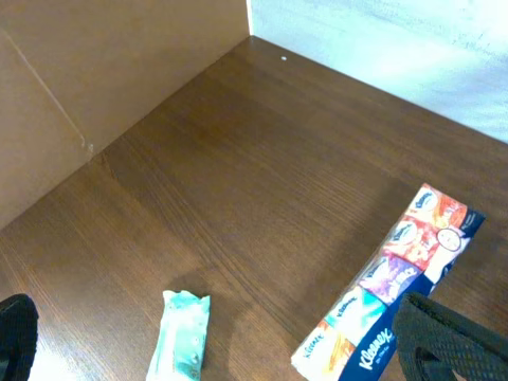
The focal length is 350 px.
> Distance, please: fingertips to the tissue pack. I need it in cm.
32.2
> Distance, please: fingertips to the teal sachet. I need it in cm.
32.1
